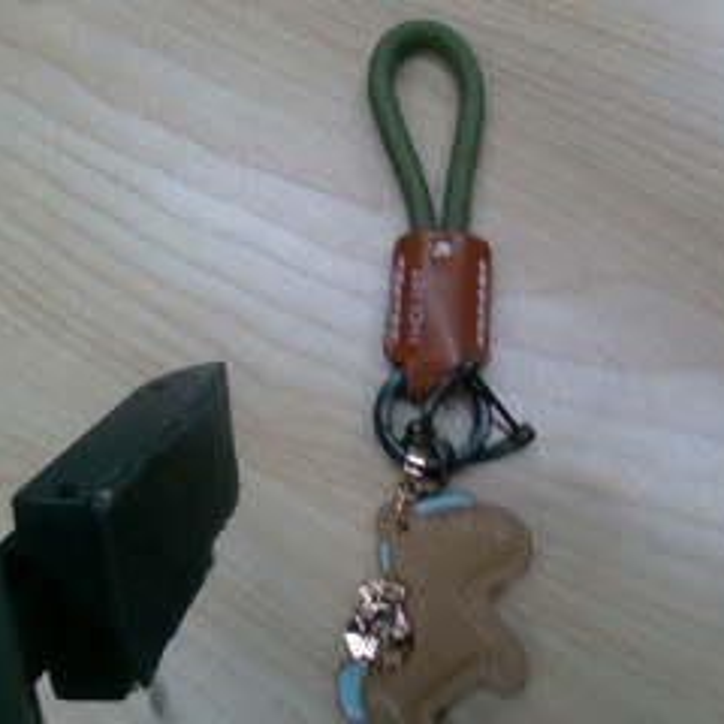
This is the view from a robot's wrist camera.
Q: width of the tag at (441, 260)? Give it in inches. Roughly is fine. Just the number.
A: 1
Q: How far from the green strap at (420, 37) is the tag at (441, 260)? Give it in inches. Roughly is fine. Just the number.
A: 3
